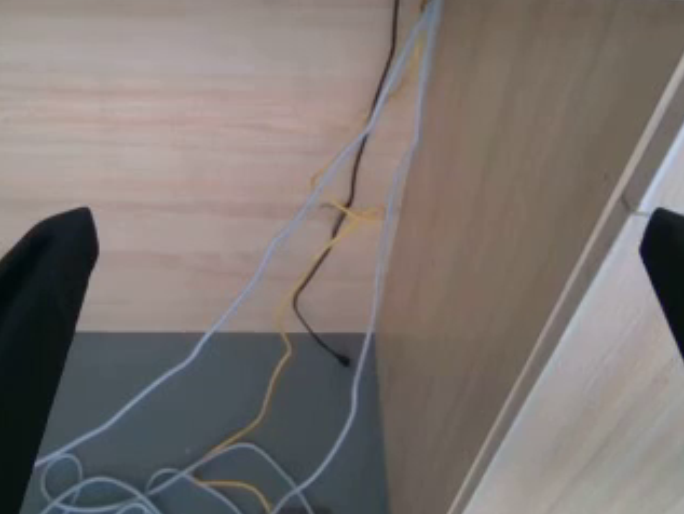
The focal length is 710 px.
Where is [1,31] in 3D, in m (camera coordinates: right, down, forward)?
(-0.398, -0.264, 0.840)

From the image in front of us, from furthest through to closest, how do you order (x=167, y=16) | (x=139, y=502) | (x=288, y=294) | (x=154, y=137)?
(x=288, y=294)
(x=139, y=502)
(x=154, y=137)
(x=167, y=16)

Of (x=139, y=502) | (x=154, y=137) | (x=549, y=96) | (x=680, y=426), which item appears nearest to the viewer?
(x=549, y=96)

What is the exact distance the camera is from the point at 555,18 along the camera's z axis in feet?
1.67

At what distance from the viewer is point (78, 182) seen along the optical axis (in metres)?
1.02

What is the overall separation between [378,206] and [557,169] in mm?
564

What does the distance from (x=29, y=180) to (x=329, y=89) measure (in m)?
0.45

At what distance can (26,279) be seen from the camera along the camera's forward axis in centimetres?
10.6

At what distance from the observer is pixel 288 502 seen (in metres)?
1.10

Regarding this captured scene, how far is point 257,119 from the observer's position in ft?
3.11

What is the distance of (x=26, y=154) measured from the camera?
3.205 ft

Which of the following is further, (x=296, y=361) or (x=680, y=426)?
(x=296, y=361)

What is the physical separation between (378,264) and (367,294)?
0.256 ft

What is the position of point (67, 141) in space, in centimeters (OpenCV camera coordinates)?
(-36.5, -15.4, 96.3)

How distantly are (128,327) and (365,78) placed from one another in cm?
64.2

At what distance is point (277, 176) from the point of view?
102.0 cm

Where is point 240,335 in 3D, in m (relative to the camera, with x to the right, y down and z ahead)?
(-0.176, 0.141, 1.273)

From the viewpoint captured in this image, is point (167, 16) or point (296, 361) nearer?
point (167, 16)

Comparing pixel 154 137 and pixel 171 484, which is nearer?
pixel 154 137

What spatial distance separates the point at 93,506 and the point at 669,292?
1.11m

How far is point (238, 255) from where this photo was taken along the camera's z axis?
3.741 feet

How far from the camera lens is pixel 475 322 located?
2.237 ft

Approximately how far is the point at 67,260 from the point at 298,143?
0.88 metres
